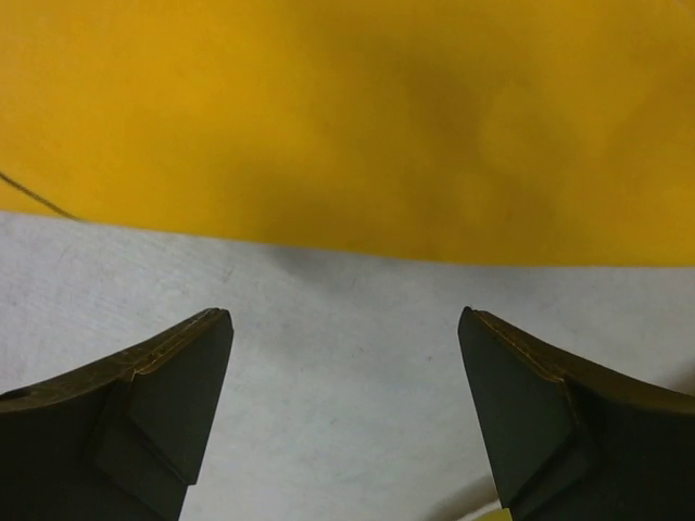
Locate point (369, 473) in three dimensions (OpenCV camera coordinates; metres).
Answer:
(0.015, 0.130, 0.258)

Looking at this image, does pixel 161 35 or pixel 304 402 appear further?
pixel 304 402

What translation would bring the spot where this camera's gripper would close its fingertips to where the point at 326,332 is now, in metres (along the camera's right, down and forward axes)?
(-0.006, 0.015, 0.048)

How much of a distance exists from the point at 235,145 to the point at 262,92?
0.021m

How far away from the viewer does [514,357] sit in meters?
0.103

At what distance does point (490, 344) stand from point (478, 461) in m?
0.162

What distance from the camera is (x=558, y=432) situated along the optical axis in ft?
0.270

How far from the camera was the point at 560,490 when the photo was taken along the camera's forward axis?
8.2 centimetres

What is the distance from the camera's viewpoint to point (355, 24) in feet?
0.422

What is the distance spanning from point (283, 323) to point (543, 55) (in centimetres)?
14.4

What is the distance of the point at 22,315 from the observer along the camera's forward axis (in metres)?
0.197

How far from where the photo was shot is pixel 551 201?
6.23 inches

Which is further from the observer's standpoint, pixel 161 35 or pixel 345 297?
pixel 345 297

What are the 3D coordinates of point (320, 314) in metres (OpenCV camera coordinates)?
(-0.011, 0.025, 0.191)

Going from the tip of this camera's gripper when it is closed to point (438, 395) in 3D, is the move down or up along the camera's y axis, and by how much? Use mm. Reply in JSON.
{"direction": "down", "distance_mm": 51}

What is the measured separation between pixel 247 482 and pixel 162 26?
0.828 feet

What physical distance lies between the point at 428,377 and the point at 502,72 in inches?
5.52

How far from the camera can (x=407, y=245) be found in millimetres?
170

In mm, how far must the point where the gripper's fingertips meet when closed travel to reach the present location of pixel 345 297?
37

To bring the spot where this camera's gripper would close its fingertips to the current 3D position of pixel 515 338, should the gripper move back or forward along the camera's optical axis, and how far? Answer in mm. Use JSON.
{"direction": "back", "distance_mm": 40}

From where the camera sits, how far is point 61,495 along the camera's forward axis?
2.56 inches

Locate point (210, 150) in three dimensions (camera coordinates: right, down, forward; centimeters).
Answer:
(-4.8, -3.8, 15.1)

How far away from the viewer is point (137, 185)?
0.518 ft

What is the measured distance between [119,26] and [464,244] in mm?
139
